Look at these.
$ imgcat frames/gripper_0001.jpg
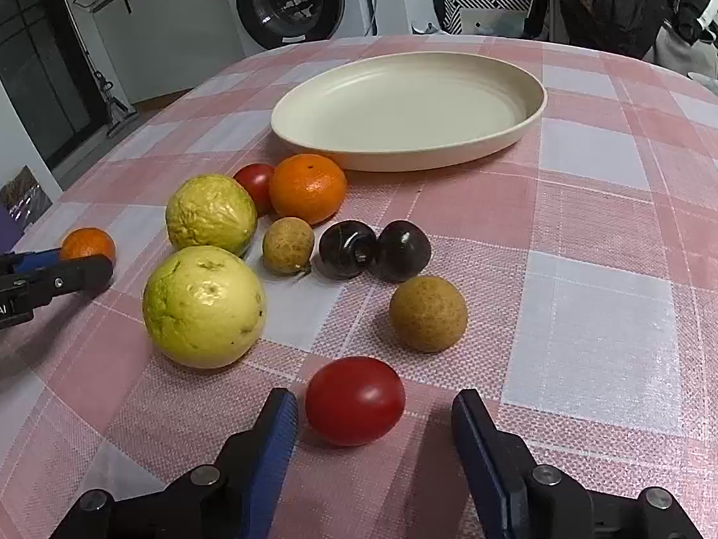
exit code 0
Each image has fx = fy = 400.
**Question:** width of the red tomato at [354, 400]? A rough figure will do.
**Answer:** approximately 3 centimetres

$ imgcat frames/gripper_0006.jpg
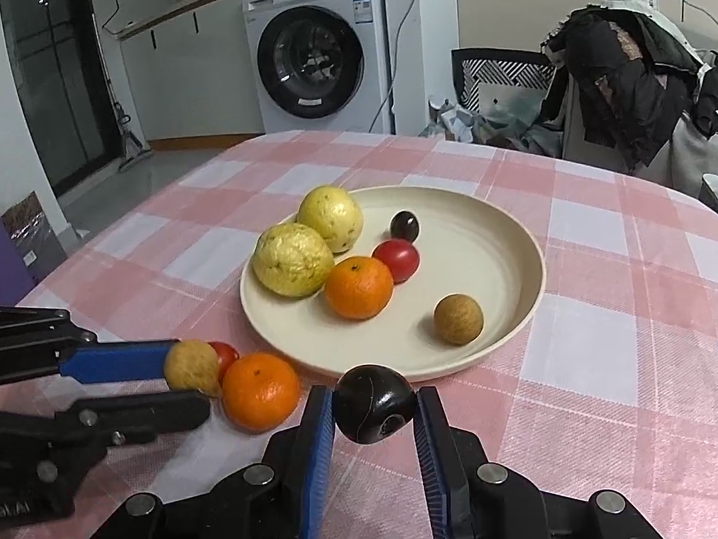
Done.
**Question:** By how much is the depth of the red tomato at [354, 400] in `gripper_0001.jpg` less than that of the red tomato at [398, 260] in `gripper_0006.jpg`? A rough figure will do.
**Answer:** 14 centimetres

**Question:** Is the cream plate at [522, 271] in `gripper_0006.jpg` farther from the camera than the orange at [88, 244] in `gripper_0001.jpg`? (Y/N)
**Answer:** Y

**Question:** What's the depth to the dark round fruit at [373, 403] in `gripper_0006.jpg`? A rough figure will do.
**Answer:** approximately 12 centimetres

